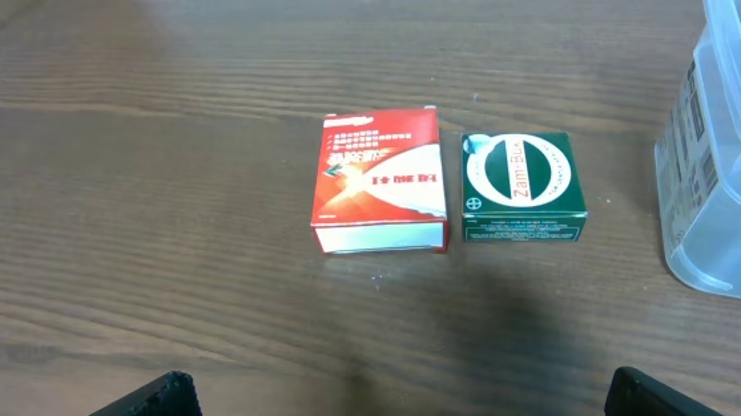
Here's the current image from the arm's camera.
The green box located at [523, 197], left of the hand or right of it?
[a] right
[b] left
[a] right

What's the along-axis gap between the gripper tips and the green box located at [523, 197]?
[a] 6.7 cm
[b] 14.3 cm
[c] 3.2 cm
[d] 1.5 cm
[b] 14.3 cm

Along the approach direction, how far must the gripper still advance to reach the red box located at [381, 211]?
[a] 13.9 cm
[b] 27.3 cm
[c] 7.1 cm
[a] 13.9 cm

